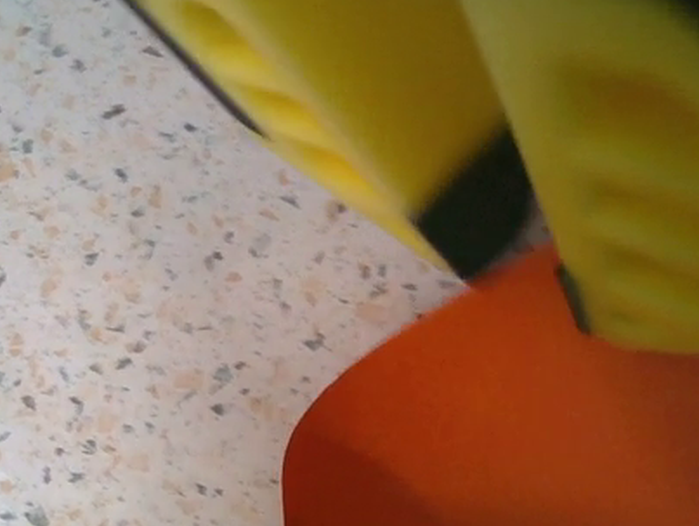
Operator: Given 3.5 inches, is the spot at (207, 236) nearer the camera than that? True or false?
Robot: False.
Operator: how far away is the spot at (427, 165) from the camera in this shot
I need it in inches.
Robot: It's 3.3 inches away.
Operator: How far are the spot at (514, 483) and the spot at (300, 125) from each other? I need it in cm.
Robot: 6.5 centimetres or so.
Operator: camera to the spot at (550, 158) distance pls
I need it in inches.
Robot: It's about 1.9 inches away.
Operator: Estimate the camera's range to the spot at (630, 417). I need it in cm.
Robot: About 10.9 centimetres from the camera.
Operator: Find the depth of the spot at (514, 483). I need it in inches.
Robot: 4.2 inches.
